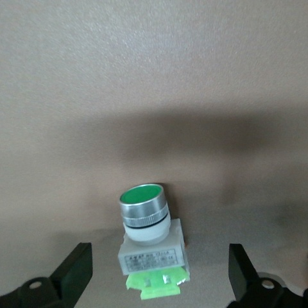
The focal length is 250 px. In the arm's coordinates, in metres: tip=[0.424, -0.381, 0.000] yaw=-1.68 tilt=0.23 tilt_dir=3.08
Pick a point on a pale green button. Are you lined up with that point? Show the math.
Pale green button: at (144, 221)
Going straight down, the gripper lands at: (161, 250)
Offset right in the image ≈ -0.007 m
Offset up in the image ≈ 0.031 m
Image right, in the arm's axes = (cos(yaw), sin(yaw)) = (cos(-1.68), sin(-1.68)) = (-0.109, -0.994)
Image up, in the arm's axes = (-sin(yaw), cos(yaw)) = (0.994, -0.109)
Move = offset right * image right + offset up * image up = -0.007 * (-0.109, -0.994) + 0.031 * (0.994, -0.109) = (0.032, 0.004) m
Goal = tip + move = (0.424, -0.381) + (0.032, 0.004) = (0.456, -0.377) m
Distance to move = sqrt(0.032^2 + 0.004^2) = 0.032 m
Lined up (within 0.02 m)? 0.032 >= 0.02, so no
